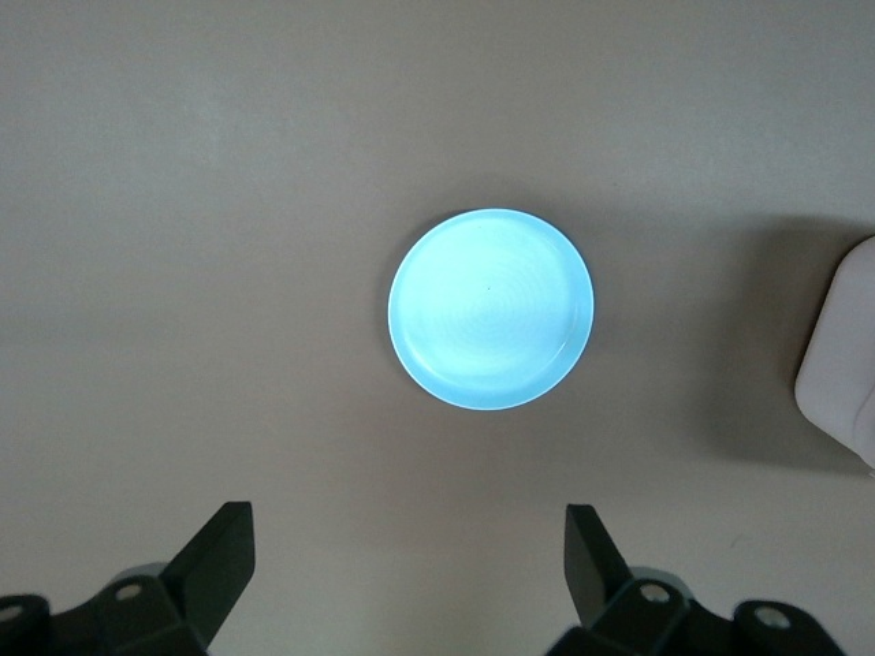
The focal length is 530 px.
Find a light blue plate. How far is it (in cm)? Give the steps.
Location: (490, 297)
Edges: (388, 309), (592, 309)
Apparent size = 592 - 388 = 204 px
True size ≈ 18.4 cm
Distance = focal length × true size / apparent size = 530 × 18.4 / 204 = 47.8 cm
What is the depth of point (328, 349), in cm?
49.2
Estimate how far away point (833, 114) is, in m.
0.462
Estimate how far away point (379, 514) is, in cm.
54.4
